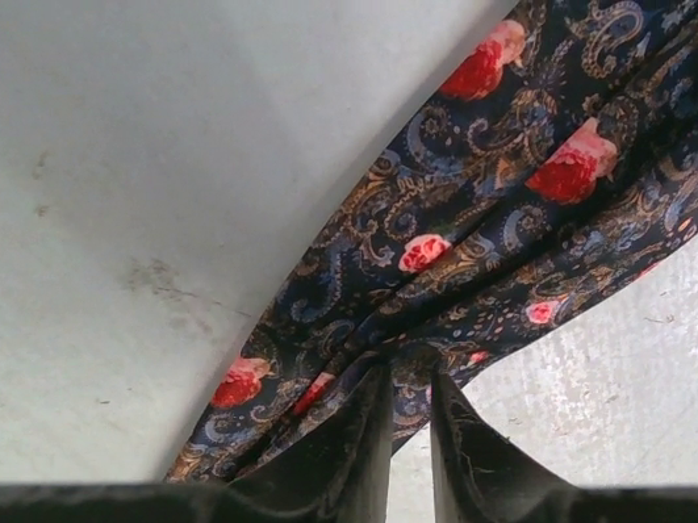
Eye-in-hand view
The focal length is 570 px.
> camera to the fabric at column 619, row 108 distance pls
Reply in plain English.
The z-distance from the camera to the fabric is 116mm.
> The fabric right of the gripper? Reply YES or NO.
YES
